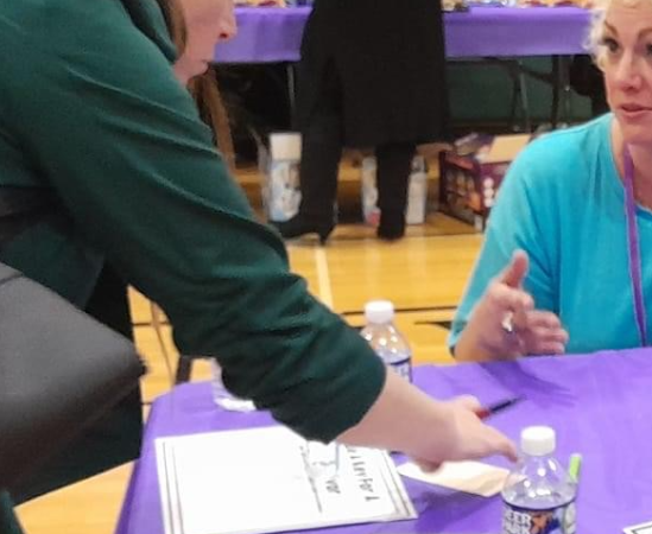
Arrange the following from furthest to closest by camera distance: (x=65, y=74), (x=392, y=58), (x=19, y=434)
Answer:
(x=392, y=58) → (x=65, y=74) → (x=19, y=434)

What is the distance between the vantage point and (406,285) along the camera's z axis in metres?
4.45

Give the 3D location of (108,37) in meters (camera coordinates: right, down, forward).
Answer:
(-0.16, -0.17, 0.97)

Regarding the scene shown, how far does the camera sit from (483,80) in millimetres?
6958

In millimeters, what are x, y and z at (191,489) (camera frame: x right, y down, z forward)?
(-142, 236, 1397)

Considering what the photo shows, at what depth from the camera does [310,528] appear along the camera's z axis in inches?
50.9

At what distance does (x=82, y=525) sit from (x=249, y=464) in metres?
1.44

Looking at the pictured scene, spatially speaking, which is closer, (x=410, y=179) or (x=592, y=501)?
(x=592, y=501)

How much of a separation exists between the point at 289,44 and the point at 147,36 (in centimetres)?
422

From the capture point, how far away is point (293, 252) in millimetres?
4949

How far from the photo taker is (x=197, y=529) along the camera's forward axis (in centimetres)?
130

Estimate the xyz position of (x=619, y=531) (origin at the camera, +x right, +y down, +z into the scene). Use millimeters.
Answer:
(277, 250, 1269)

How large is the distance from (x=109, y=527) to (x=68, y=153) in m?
1.94

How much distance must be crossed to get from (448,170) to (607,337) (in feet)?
12.1

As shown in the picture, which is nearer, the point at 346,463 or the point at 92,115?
the point at 92,115

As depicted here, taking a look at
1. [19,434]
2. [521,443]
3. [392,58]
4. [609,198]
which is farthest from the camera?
[392,58]

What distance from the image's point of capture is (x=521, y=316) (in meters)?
1.80

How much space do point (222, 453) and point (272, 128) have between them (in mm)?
5016

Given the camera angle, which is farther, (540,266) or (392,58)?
(392,58)

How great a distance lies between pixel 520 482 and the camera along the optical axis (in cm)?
130

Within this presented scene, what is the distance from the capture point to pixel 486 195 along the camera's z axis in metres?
5.28

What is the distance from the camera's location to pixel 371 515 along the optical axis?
1.32 m

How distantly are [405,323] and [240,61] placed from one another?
1.68m
